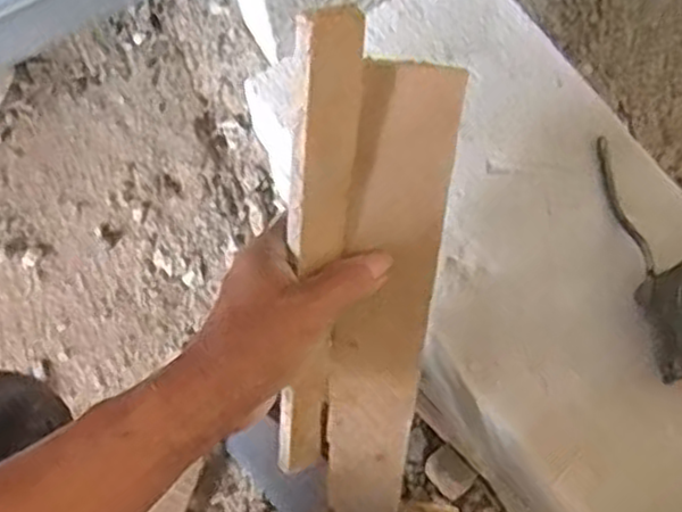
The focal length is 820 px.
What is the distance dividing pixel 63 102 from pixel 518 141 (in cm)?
48.5

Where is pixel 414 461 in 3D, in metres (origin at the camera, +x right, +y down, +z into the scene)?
(0.063, 0.176, 0.693)

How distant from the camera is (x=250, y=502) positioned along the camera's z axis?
2.314ft

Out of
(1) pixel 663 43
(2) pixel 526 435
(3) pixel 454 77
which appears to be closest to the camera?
(3) pixel 454 77

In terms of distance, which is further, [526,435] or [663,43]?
[663,43]

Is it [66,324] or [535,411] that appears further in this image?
[66,324]

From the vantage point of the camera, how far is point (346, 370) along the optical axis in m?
0.46

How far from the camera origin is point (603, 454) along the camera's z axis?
1.601 feet

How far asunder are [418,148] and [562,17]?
19.20 inches

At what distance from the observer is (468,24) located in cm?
58.5

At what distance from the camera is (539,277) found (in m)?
0.52

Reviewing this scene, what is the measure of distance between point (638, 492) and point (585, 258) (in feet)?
0.48

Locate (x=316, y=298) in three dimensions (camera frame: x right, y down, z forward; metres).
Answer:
(-0.012, 0.021, 0.394)

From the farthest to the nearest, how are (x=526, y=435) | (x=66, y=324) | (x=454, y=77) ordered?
1. (x=66, y=324)
2. (x=526, y=435)
3. (x=454, y=77)

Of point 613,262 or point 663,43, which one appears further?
point 663,43

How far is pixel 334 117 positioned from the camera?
381mm

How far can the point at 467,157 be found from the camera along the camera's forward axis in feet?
1.81

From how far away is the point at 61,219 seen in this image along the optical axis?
0.78 meters

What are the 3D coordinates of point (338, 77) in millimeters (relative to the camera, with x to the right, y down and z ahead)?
(-1, -80, 370)

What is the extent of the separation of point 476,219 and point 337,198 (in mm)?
164

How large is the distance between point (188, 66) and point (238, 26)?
6.3 cm

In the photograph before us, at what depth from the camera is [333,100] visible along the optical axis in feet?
1.23

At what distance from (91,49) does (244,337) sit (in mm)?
555
